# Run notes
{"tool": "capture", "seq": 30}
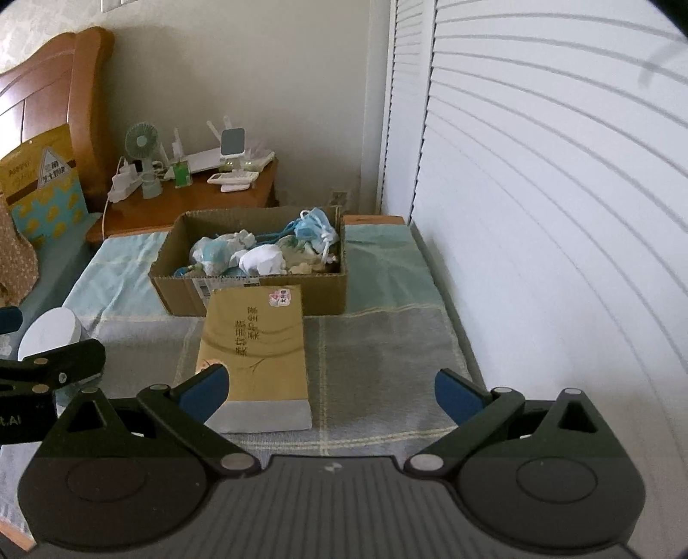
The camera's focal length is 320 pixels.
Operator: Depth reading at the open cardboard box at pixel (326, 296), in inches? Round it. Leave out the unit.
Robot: 14
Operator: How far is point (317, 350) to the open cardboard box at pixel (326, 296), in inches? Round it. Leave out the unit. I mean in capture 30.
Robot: 2
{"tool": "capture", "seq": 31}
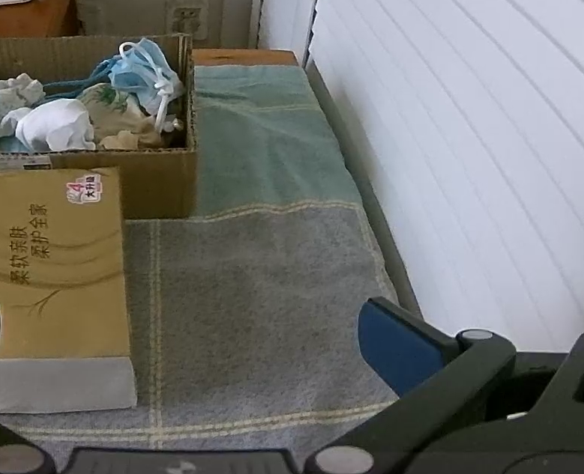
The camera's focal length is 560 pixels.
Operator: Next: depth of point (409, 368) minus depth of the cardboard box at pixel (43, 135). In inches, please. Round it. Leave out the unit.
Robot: -8
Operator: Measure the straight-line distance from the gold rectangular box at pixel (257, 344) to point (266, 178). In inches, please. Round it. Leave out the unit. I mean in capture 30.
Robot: 26
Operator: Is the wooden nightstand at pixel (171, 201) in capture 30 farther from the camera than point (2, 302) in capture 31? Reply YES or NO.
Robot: YES
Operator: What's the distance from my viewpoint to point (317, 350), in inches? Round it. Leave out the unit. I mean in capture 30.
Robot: 13
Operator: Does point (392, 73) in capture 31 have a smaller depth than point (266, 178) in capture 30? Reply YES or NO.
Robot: YES
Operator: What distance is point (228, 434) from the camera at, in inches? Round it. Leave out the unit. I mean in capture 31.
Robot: 11
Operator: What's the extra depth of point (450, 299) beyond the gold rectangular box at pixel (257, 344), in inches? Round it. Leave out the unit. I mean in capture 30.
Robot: 6
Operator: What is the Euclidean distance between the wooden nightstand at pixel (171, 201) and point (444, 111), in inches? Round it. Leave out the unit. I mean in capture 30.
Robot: 26
